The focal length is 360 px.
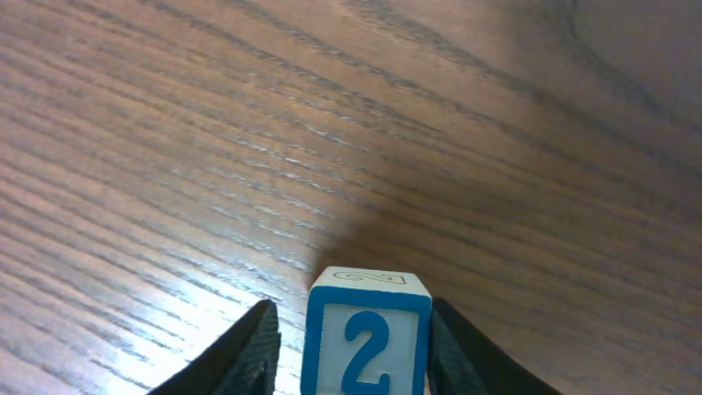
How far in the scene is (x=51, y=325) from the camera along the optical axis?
120mm

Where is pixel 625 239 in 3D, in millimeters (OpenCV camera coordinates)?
(88, 14, 111)

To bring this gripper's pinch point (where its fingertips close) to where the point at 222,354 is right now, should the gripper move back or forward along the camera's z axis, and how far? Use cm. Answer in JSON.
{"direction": "back", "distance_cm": 2.9}

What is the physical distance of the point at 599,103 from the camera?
4.48 inches

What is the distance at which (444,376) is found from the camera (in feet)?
0.254

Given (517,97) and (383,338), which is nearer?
(383,338)

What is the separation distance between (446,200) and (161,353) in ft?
0.352

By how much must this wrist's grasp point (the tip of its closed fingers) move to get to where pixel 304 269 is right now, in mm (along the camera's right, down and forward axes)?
(-14, -11, 22)

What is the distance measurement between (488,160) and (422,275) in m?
0.043

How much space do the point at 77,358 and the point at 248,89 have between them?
0.354 feet

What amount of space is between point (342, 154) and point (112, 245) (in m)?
0.085

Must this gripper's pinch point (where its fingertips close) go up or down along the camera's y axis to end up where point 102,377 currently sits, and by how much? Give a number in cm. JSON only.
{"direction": "down", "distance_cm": 2.6}

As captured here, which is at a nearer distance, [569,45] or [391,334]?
[391,334]

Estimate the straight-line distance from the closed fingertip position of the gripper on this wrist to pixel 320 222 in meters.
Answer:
0.035

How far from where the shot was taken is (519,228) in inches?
4.46

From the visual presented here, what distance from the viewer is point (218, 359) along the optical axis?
0.064 metres

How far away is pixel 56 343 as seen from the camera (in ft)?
0.394

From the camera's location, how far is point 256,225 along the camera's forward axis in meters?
0.118

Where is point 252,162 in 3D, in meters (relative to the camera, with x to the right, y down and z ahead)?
(-0.032, -0.011, 0.119)

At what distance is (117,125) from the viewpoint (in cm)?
12.3

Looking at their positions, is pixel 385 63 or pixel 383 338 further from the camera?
pixel 385 63

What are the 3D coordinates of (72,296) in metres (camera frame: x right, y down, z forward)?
(-0.094, 0.035, 0.121)

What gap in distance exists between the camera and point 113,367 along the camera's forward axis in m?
0.118

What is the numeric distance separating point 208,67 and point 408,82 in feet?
0.224

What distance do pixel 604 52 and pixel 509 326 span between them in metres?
0.094
